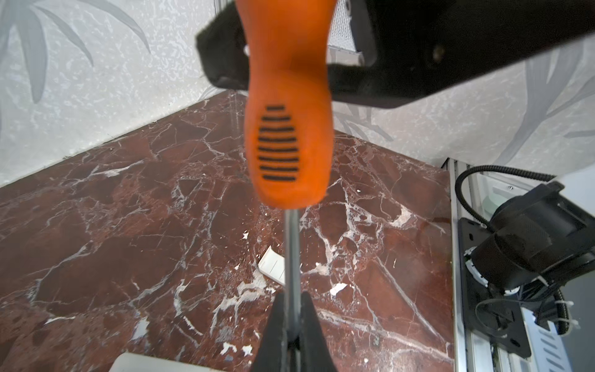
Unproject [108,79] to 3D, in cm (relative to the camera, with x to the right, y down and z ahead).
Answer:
(-41.5, -21.9, 46.0)

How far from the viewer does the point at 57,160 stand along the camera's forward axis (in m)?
0.429

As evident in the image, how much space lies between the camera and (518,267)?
270 mm

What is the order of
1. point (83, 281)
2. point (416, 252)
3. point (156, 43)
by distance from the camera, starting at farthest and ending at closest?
point (156, 43) > point (416, 252) > point (83, 281)

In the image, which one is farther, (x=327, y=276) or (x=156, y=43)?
(x=156, y=43)

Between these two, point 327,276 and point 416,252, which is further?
point 416,252

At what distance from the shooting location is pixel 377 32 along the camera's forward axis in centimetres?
7.4

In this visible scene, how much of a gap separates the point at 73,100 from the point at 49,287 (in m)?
0.356

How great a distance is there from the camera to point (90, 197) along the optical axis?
35.6 centimetres

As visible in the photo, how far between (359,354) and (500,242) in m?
0.237

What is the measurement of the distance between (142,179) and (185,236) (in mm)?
164

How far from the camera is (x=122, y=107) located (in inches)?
19.74

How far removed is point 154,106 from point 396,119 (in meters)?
0.656

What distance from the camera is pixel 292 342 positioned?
68mm

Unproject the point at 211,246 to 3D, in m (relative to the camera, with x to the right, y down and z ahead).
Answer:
(-0.129, 0.087, 0.317)

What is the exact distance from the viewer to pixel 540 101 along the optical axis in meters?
0.422

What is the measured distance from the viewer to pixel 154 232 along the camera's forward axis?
12.75 inches

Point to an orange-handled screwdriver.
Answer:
(287, 129)
